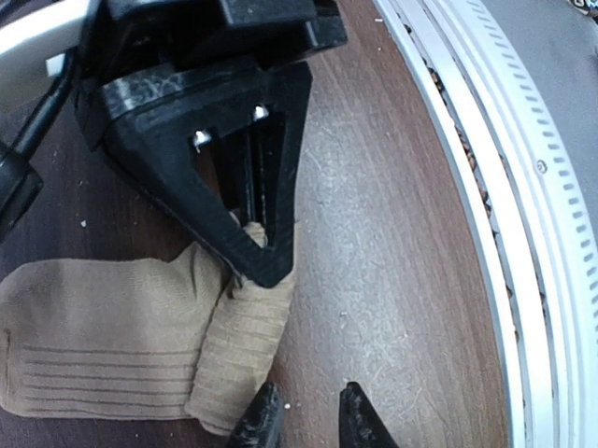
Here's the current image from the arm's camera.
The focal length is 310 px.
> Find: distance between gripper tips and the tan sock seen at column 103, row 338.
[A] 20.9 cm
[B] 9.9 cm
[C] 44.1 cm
[B]
